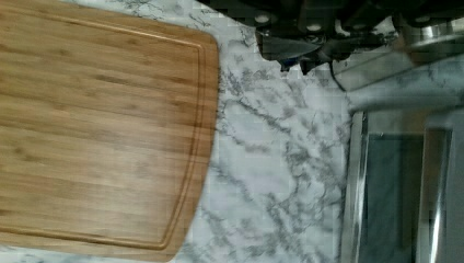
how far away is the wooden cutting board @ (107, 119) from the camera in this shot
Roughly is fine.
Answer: 16 inches or so.
